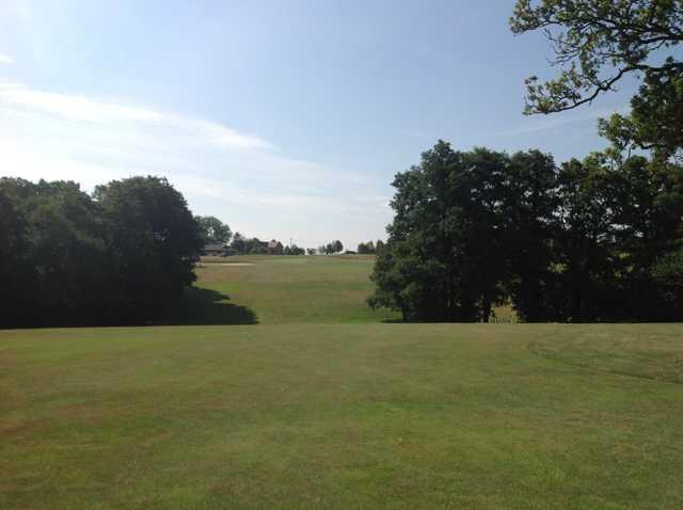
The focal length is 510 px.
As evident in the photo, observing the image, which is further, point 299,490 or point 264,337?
point 264,337

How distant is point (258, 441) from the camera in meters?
8.06

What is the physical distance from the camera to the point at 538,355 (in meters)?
16.1

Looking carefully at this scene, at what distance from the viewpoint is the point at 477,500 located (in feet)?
19.6

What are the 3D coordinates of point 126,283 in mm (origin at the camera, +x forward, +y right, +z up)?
(52219, -22158, -2914)

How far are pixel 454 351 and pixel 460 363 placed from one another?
6.67 ft

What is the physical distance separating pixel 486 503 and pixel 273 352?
11.9 meters

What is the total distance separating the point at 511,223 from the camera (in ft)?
154

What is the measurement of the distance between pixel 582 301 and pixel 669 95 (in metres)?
36.4

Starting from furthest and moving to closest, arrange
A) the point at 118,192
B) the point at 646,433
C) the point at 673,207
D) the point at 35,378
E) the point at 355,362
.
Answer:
the point at 118,192 > the point at 673,207 > the point at 355,362 > the point at 35,378 > the point at 646,433

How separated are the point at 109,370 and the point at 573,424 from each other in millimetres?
11538

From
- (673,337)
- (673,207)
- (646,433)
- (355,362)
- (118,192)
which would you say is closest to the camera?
(646,433)

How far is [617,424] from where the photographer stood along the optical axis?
8.98 meters

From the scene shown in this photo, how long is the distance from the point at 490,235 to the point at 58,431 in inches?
1676

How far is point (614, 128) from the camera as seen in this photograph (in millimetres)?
16266

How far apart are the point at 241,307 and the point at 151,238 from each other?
12.9 meters

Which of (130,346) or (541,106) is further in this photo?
(130,346)

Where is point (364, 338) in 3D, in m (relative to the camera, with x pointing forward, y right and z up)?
(21.00, 0.95, -3.47)

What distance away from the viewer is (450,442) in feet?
26.2

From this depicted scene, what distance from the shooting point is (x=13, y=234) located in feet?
158

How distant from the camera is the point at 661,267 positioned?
140ft

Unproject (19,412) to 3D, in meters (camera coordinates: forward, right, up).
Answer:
(9.66, -6.14, -3.00)

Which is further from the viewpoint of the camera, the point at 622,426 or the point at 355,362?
the point at 355,362
